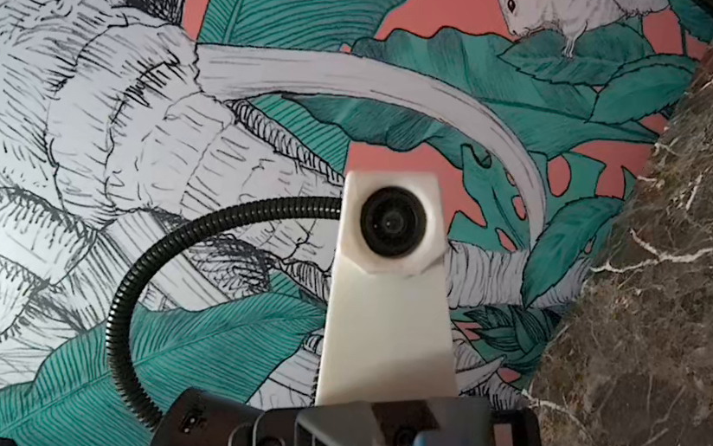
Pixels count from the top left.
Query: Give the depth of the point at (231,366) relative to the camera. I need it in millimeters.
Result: 716 millimeters
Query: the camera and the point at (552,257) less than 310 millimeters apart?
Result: no
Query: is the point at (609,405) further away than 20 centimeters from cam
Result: yes
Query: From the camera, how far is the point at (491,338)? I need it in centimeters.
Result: 72.0 centimeters
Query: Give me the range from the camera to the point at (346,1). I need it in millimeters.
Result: 700 millimeters
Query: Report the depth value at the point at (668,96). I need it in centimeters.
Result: 71.1 centimeters
